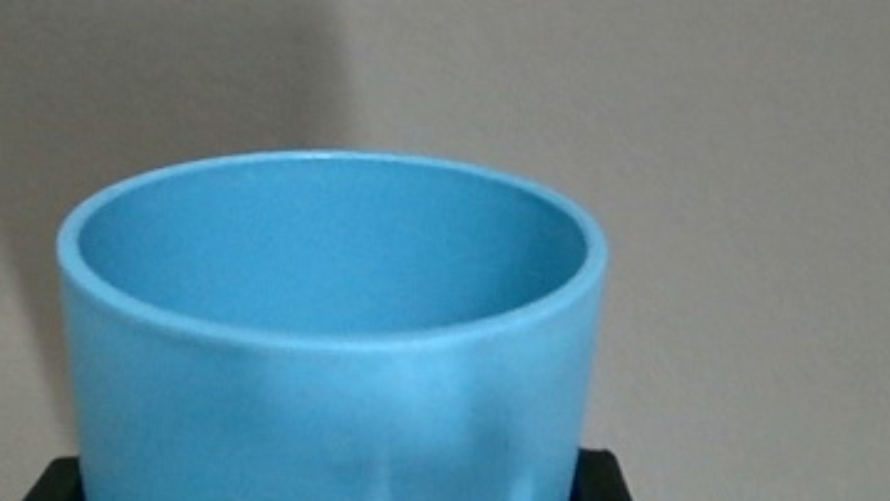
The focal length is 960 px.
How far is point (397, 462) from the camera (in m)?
0.112
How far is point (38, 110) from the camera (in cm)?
20.5
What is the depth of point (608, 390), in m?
0.242
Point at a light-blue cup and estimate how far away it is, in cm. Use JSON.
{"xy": [333, 348], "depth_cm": 10.7}
